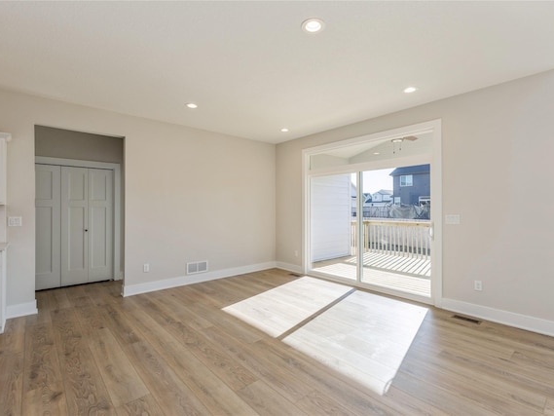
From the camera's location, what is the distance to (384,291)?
4248 millimetres

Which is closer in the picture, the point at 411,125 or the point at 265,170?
the point at 411,125

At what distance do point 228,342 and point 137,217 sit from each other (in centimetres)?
265

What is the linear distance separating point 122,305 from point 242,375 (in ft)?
8.22

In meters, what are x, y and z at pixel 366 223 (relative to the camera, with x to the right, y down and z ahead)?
(1.53, 0.26, 4.65)

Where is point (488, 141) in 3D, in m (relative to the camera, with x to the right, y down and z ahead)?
(2.52, -0.79, 3.22)

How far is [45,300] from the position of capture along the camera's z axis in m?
4.14

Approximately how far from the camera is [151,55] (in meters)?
2.62

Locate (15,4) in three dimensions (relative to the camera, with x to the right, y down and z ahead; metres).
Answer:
(-1.84, -1.43, 2.00)

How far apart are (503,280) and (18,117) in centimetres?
618

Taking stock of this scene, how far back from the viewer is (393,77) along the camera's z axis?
9.85 feet

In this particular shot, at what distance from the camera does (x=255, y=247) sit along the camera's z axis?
589 centimetres

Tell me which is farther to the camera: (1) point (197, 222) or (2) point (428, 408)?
(1) point (197, 222)

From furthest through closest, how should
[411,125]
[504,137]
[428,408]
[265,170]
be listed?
1. [265,170]
2. [411,125]
3. [504,137]
4. [428,408]

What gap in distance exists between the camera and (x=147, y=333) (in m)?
3.01

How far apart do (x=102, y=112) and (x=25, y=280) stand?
246cm

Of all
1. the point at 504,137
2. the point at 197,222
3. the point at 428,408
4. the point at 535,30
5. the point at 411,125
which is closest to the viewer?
the point at 428,408

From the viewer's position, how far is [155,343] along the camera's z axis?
9.17ft

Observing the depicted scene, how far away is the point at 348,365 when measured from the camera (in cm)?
232

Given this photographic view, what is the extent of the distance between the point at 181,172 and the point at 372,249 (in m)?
3.52

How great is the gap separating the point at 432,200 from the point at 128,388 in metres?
3.89

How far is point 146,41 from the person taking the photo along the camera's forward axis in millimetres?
2403

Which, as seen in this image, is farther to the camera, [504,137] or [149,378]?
[504,137]
